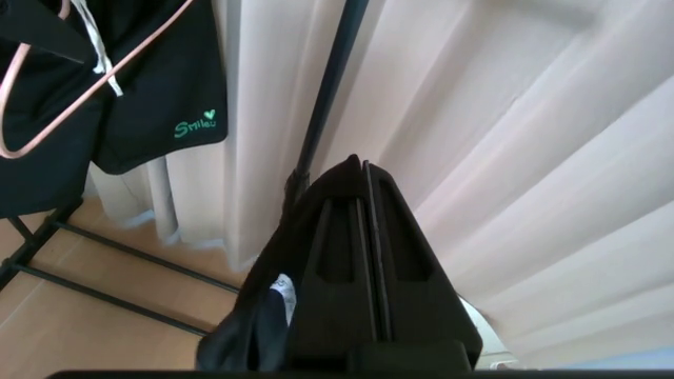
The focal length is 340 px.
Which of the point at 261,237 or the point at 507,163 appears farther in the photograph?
the point at 261,237

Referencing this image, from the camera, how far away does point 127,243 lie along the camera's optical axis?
1.230m

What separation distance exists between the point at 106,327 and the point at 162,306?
16.3 centimetres

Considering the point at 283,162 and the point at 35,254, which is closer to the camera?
the point at 283,162

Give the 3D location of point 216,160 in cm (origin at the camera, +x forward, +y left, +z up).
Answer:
(88.4, 30.8, 7.8)

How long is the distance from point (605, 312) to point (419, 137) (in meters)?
0.698

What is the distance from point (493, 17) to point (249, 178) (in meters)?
0.607

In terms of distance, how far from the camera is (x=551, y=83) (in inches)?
20.08

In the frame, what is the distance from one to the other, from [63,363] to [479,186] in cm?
122.2

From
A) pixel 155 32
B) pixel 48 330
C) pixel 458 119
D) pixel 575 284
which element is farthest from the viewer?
pixel 48 330

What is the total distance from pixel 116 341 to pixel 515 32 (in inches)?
50.79

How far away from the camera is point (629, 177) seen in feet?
1.902

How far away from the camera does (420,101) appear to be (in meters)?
0.639

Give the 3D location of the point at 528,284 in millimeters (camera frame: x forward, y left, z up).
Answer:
(904, -512, -251)

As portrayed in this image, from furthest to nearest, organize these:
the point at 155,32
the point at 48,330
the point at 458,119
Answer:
the point at 48,330 > the point at 458,119 > the point at 155,32

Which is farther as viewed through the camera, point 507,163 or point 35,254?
point 35,254

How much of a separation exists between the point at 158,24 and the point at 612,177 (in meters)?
0.777

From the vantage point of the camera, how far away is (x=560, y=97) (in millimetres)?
521

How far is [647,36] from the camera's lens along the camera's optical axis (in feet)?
1.416

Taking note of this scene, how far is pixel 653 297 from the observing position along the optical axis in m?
0.770

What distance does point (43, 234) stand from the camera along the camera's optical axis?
3.784 feet

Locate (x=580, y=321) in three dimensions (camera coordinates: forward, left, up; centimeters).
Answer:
(93.8, -67.8, -36.3)

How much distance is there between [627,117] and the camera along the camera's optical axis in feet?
1.663
